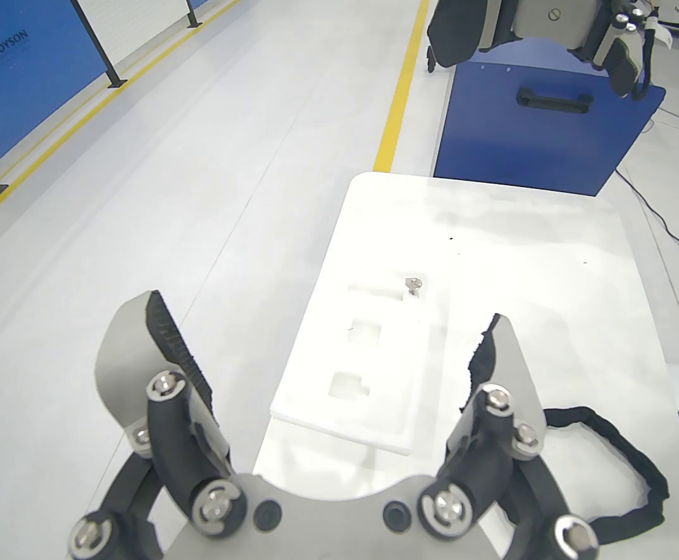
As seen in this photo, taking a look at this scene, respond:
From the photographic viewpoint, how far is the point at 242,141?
1.97m

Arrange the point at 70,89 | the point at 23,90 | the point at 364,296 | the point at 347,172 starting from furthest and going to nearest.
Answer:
the point at 70,89 > the point at 23,90 > the point at 347,172 > the point at 364,296

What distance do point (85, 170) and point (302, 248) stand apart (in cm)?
169.1

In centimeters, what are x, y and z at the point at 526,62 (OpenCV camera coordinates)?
(37.4, -43.7, 60.8)

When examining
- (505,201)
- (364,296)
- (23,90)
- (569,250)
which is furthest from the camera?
(23,90)

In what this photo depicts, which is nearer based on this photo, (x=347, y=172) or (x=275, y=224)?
(x=275, y=224)

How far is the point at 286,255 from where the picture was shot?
4.597 ft

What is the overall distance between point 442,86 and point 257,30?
2176mm

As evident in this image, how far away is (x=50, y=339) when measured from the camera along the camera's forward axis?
1228 mm

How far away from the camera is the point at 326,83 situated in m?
2.34

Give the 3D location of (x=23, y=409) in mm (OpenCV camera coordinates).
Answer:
(-1238, 498, 1052)

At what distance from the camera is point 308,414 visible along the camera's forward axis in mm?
403

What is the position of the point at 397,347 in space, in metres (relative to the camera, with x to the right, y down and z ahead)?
(0.088, 0.104, 0.460)

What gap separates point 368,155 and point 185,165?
3.646 ft

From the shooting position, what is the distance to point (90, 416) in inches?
40.25

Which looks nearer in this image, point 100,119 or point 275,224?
point 275,224

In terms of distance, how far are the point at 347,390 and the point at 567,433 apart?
12.42 inches

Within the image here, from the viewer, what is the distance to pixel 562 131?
2.144 feet

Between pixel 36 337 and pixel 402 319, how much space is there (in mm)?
1636

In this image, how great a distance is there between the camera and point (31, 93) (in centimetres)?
205.9

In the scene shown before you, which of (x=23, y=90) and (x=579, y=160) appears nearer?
(x=579, y=160)

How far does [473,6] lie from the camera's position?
8.78 inches

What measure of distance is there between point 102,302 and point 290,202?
99.5 centimetres
